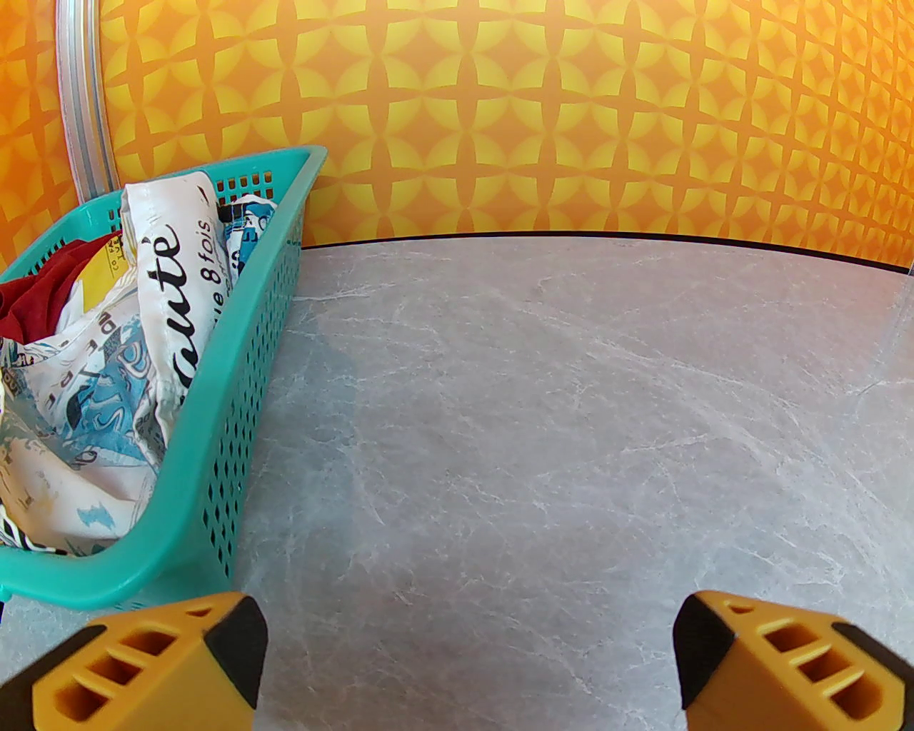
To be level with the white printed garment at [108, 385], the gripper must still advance 9.7 centimeters.
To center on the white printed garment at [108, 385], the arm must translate left.
